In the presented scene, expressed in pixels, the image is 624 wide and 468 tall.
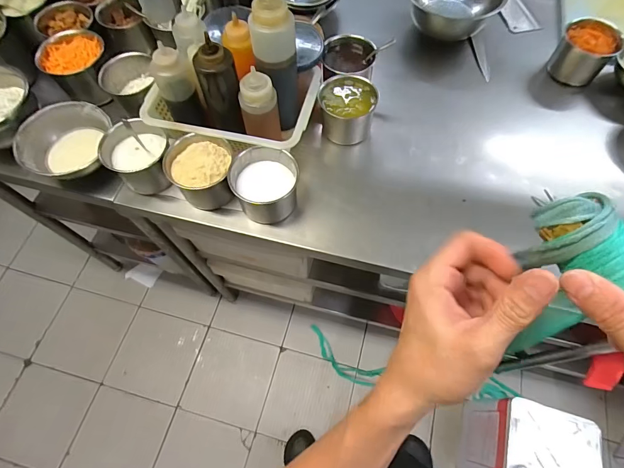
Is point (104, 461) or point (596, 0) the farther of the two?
point (104, 461)

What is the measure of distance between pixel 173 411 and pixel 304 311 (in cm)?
59.4

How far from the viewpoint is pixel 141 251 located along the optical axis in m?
1.096

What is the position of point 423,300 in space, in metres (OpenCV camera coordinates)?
(0.076, 0.045, 0.241)

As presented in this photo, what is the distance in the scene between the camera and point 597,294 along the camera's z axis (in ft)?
0.616

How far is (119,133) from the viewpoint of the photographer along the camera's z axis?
675mm

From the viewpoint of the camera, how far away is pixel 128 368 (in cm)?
138.6

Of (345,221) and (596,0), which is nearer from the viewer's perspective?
(345,221)

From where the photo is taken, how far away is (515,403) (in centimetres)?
97.1

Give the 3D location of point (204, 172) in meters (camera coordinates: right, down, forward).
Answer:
(-0.188, -0.109, 0.634)

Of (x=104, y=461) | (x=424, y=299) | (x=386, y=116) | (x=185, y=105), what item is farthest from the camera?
(x=104, y=461)

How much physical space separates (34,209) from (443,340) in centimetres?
121.7

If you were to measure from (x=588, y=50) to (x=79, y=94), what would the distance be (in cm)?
109.7

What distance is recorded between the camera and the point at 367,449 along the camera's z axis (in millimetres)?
264

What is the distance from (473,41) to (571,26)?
0.199 meters

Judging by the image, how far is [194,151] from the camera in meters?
0.644

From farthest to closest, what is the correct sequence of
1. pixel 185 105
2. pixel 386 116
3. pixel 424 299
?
1. pixel 386 116
2. pixel 185 105
3. pixel 424 299

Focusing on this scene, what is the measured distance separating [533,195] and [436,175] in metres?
0.191

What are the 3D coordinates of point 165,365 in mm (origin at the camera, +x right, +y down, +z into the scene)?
(-558, 501, 1383)

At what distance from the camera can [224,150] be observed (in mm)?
681

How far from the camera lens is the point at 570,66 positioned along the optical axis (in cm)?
79.4

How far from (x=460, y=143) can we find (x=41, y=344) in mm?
1743

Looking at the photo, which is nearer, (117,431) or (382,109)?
(382,109)
